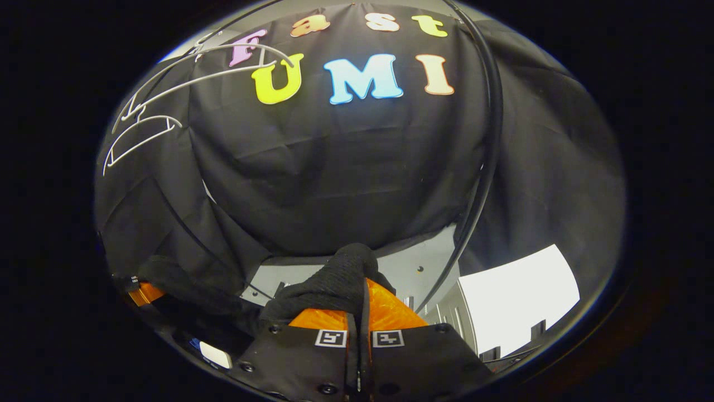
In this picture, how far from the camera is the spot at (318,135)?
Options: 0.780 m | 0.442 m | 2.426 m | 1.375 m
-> 0.780 m
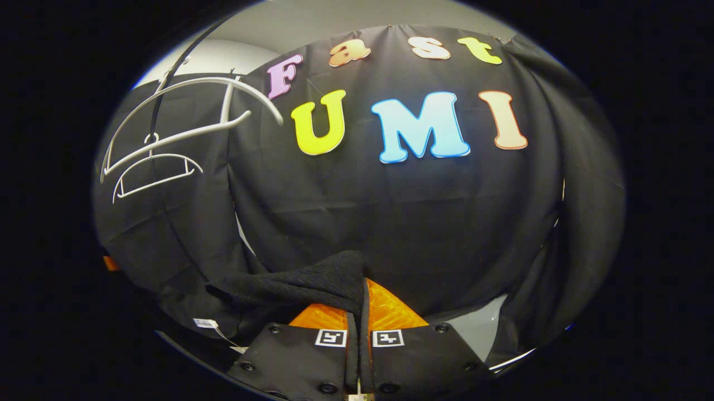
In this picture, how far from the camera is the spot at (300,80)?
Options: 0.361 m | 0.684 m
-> 0.684 m
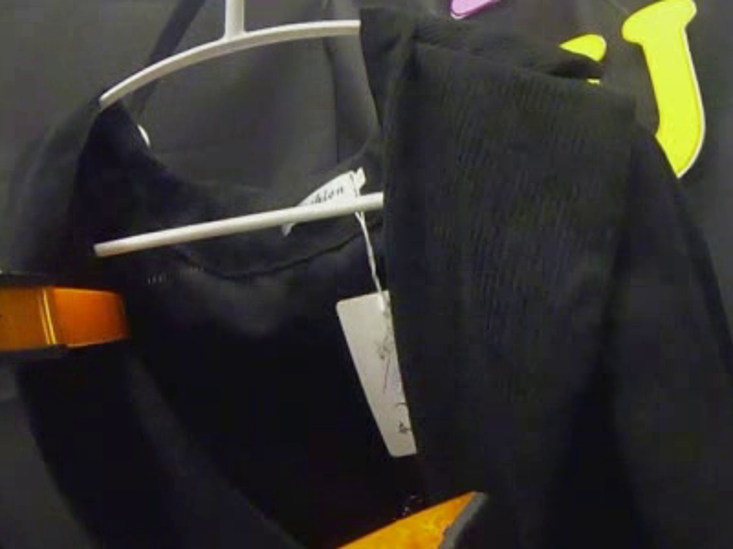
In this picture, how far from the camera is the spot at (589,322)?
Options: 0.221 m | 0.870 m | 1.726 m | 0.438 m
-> 0.221 m
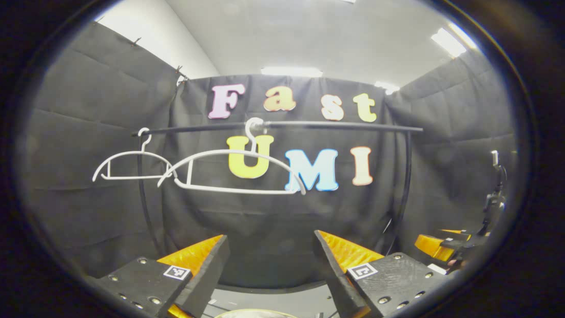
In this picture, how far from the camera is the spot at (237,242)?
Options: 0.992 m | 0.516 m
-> 0.992 m
